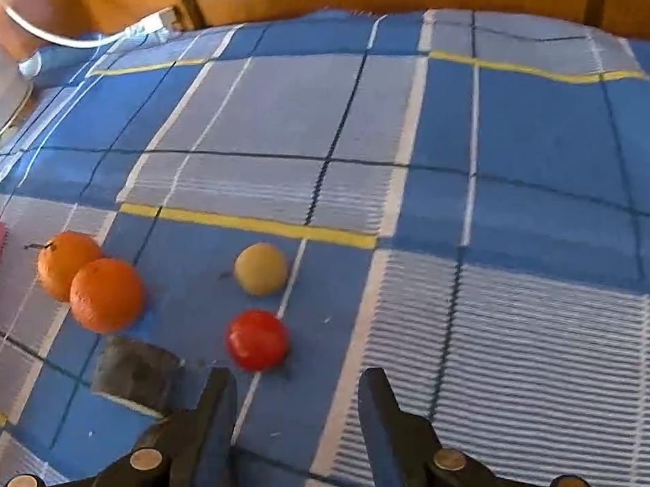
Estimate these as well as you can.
To get the grey wedge over to the red fruit at (257, 339), would it have to go right or left in the image?
right
To reach the checked cloth at (545, 199), which vertical direction in the picture must the red fruit at (257, 339) travel?
up
Against the checked cloth at (545, 199), is the red fruit at (257, 339) positioned right or left in this shot?
left
Is the red fruit at (257, 339) too wide for gripper fingers that max out at 1 cm?
yes
Does the checked cloth at (545, 199) appear to the left or to the right of the beige ball in the frame?
right
Hey, can you tell me if the beige ball is narrower than 5 cm?
yes
